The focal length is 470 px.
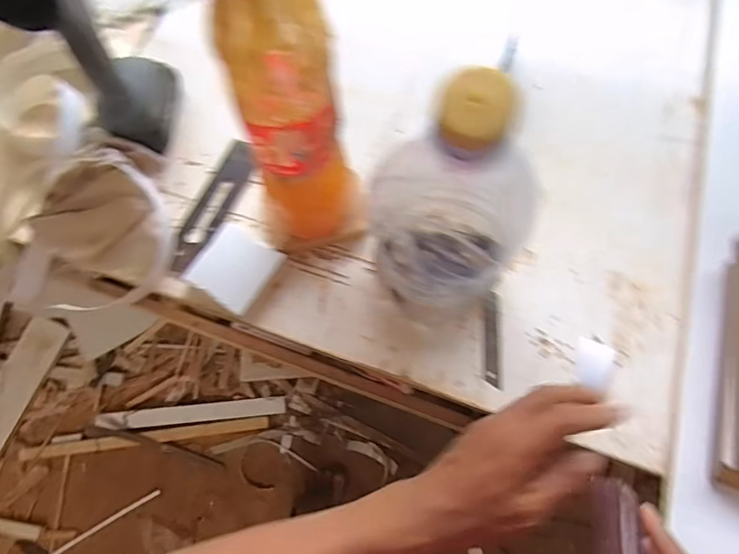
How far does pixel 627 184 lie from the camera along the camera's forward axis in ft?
1.771

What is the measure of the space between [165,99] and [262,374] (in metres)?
0.789

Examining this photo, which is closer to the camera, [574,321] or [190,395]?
[574,321]

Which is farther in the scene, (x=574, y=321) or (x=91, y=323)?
(x=91, y=323)

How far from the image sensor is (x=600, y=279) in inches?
19.48

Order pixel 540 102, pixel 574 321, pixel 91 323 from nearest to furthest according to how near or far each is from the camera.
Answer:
pixel 574 321 → pixel 540 102 → pixel 91 323

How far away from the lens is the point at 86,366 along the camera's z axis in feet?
4.128

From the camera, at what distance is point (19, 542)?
114.1 centimetres

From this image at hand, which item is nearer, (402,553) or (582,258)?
(402,553)

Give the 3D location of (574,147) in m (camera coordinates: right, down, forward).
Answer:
(0.243, -0.154, 0.559)

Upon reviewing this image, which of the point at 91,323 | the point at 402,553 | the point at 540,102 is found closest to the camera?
the point at 402,553

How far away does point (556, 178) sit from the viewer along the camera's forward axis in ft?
1.782

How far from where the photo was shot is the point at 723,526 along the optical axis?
1.315ft

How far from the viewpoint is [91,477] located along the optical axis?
1.166 metres

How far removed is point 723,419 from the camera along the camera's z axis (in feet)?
1.354

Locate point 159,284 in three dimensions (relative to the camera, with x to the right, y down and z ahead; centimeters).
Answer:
(-22.7, 0.8, 50.2)

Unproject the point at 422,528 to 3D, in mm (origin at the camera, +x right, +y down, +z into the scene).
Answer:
(32, 155, 289)

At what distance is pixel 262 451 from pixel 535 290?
939 millimetres

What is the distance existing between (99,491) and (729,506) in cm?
127.6

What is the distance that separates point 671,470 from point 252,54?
47.5 cm

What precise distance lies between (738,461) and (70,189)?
69.9cm

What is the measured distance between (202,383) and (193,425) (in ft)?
0.353

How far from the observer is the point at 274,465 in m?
1.185
